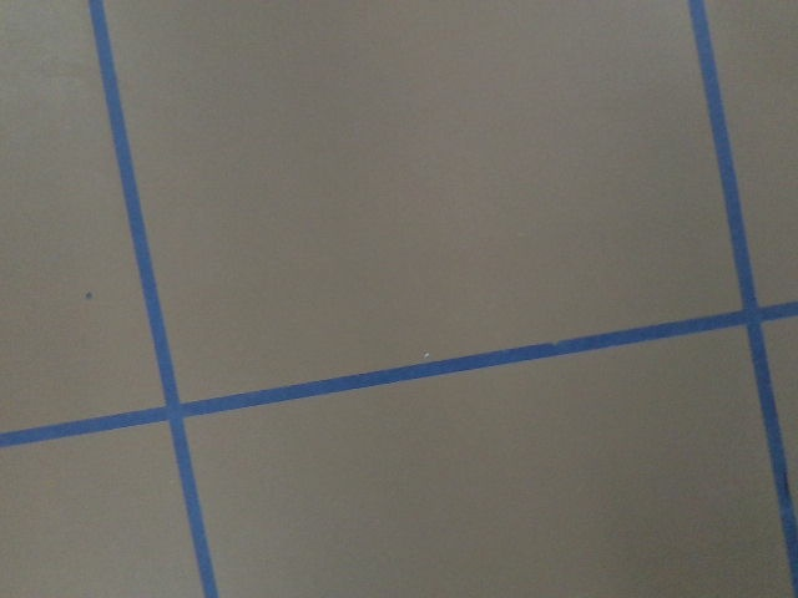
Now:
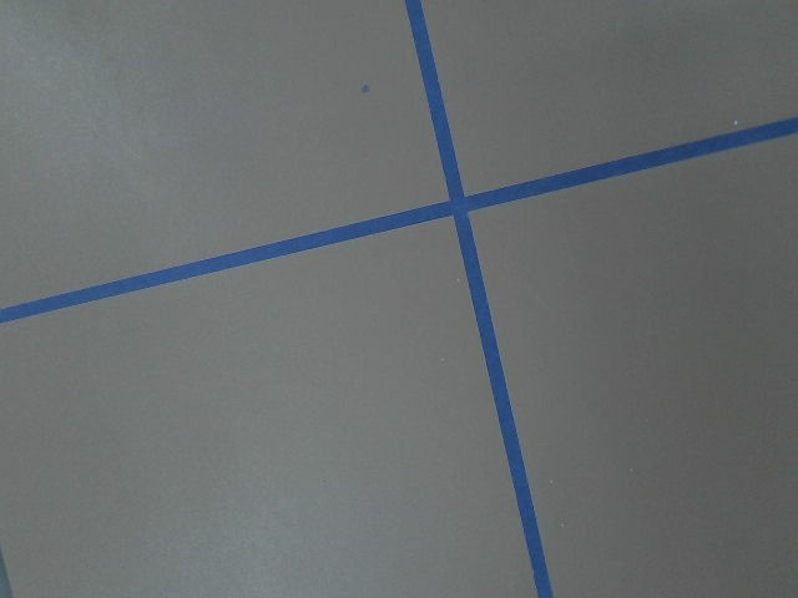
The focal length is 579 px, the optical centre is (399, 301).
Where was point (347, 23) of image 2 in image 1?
[73, 232]
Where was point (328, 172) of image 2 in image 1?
[50, 371]
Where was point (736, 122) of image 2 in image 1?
[425, 354]
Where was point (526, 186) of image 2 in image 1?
[236, 398]
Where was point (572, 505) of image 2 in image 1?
out of view
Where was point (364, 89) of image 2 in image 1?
[87, 295]
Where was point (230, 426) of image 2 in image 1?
out of view
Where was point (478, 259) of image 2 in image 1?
[189, 463]
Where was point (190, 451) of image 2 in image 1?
out of view
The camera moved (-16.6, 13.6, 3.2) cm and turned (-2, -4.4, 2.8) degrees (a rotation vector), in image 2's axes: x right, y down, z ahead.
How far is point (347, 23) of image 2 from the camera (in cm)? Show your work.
Match in image 1: (73, 232)
Lens distortion: small
Corrected for the turn = (73, 232) rotated by (2, 4.4, -2.8) degrees = (125, 229)
Disparity in x = 125 - 347 = -222 px
Pixels from centre = 125 - 399 = -274 px
Depth = (focal length × move right - pixels from centre × move ahead) / disparity = (579 × (-16.6) - (-274) × 3.2) / (-222) = (-9611.4 - (-876.8)) / (-222) = -8734.6 / (-222) = 39.3 cm
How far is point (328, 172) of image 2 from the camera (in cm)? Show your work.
Match in image 1: (50, 371)
Lens distortion: small
Corrected for the turn = (50, 371) rotated by (2, 4.4, -2.8) degrees = (112, 363)
Disparity in x = 112 - 328 = -216 px
Pixels from centre = 112 - 399 = -287 px
Depth = (focal length × move right - pixels from centre × move ahead) / disparity = (579 × (-16.6) - (-287) × 3.2) / (-216) = (-9611.4 - (-918.4)) / (-216) = -8693 / (-216) = 40.2 cm
